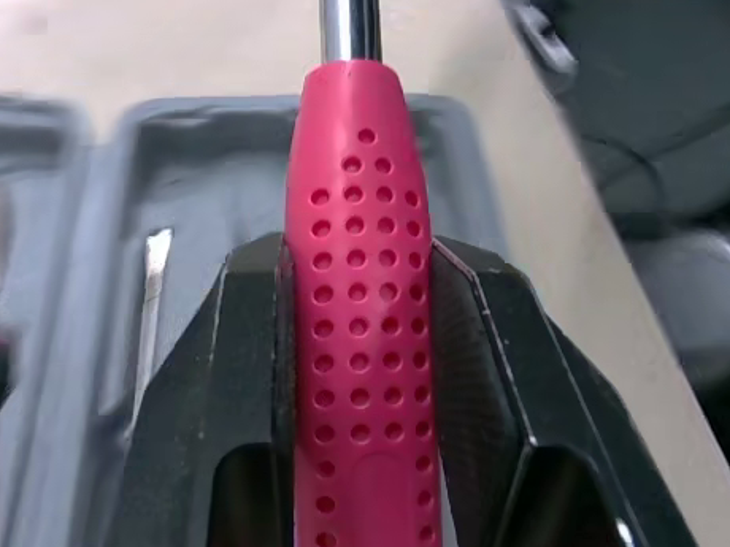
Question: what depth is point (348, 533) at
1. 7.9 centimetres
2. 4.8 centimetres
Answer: 1

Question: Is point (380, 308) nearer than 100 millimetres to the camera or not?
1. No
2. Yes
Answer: 2

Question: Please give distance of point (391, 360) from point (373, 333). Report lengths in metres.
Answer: 0.004 metres

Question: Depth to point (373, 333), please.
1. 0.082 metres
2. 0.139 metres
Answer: 1

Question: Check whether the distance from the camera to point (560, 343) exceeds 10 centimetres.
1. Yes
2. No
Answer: 2

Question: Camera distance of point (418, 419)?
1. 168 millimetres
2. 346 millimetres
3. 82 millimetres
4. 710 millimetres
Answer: 3

